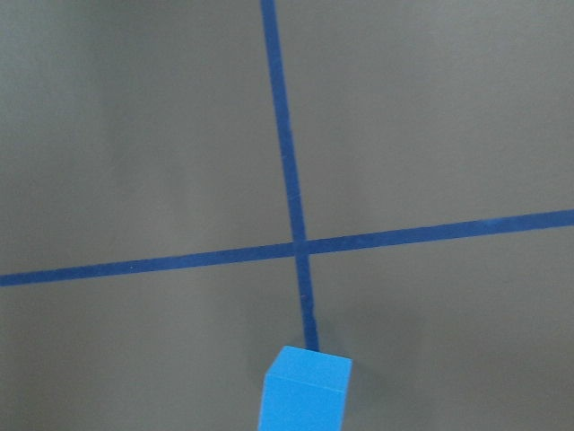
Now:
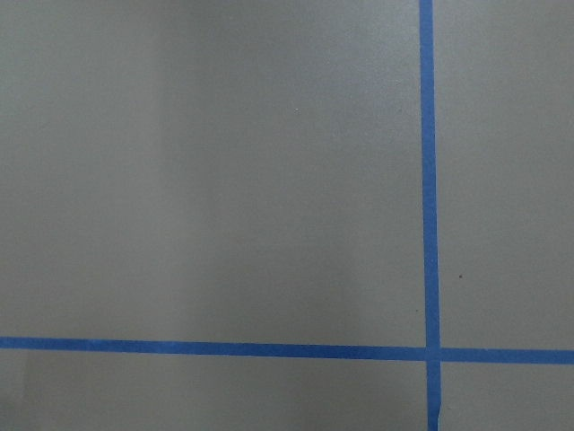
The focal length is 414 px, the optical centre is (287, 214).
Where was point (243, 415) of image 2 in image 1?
out of view
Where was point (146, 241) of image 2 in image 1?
[546, 81]
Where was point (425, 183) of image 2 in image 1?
out of view
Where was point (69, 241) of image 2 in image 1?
[427, 101]
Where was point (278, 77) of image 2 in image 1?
out of view
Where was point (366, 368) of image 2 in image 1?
out of view
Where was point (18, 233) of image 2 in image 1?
[350, 105]
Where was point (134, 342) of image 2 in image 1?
[545, 216]
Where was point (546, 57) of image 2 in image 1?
out of view
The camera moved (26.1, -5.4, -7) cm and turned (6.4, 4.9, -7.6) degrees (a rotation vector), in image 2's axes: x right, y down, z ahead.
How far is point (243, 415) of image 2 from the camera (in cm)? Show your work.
In image 1: out of view, so can't triangulate
Depth ≈ 32.3 cm
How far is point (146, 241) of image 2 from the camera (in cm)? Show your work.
In image 1: (546, 81)
Lens distortion: small
Without the rotation = (546, 81) rotated by (-6.4, -4.9, 7.6) degrees = (505, 166)
Shift in x = 505 - 146 = 359 px
Pixels from centre = 505 - 287 = 218 px
Depth = (focal length * move right - pixels from centre * move ahead) / shift = (414 * 26.1 - 218 * (-7)) / 359 = (10805.4 - (-1526)) / 359 = 12331.4 / 359 = 34.3 cm
